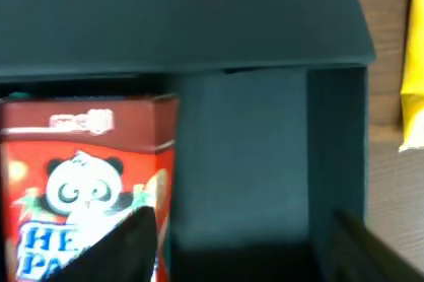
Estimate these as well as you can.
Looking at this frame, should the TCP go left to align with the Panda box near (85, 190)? Yes.
